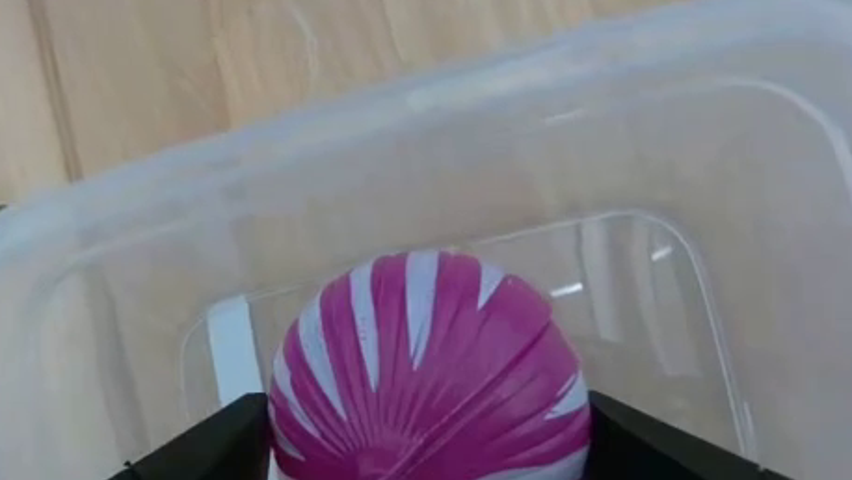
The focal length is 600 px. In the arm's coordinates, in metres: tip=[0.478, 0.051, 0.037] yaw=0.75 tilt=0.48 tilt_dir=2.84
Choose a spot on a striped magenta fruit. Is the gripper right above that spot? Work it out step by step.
Striped magenta fruit: pixel (430, 412)
Where the gripper would land: (419, 417)
Error right in the picture ≈ 0.006 m
Error up in the picture ≈ 0.003 m
Picture right, in the arm's axes = (cos(yaw), sin(yaw)) = (cos(0.75), sin(0.75)) = (0.732, 0.682)
Picture up, in the arm's axes = (-sin(yaw), cos(yaw)) = (-0.682, 0.732)
Move = error right · picture right + error up · picture up = 0.006 · (0.732, 0.682) + 0.003 · (-0.682, 0.732) = (0.002, 0.006) m
Goal = tip + move = (0.478, 0.051) + (0.002, 0.006) = (0.480, 0.057) m
Length of the move = √(0.002² + 0.006²) = 0.006 m
Lined up (within 0.02 m)? 0.006 < 0.02, so yes
